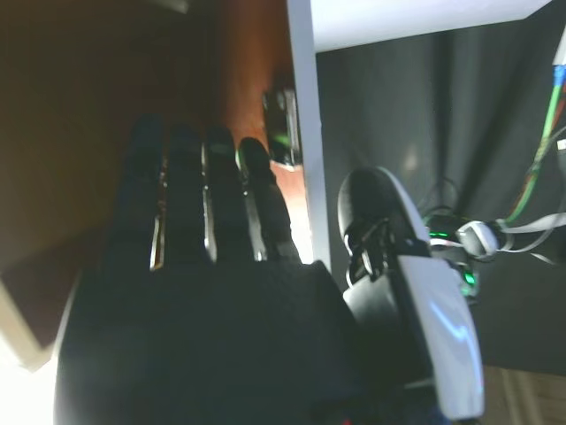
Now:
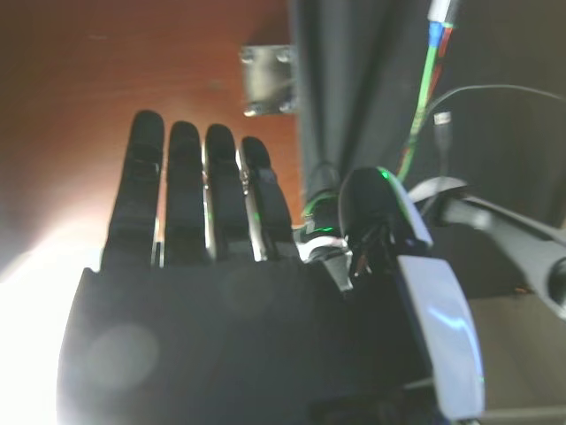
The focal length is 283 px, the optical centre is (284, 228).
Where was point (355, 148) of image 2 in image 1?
[476, 187]
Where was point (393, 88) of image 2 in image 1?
[520, 131]
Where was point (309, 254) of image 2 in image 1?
hidden
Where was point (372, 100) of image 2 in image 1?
[497, 142]
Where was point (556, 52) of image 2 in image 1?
out of view
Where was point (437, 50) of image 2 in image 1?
[561, 87]
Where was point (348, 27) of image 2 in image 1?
[475, 77]
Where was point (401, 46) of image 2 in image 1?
[529, 92]
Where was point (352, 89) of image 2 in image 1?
[476, 131]
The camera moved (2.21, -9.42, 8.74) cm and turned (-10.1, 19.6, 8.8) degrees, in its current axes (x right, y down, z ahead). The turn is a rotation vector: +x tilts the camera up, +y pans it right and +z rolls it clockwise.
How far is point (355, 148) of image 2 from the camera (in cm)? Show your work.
Same point in image 1: (476, 187)
Lens distortion: too large to triangulate
Depth ~ 71.4 cm
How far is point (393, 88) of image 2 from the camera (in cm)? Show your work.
Same point in image 1: (520, 131)
Lens distortion: too large to triangulate
Depth ~ 62.8 cm
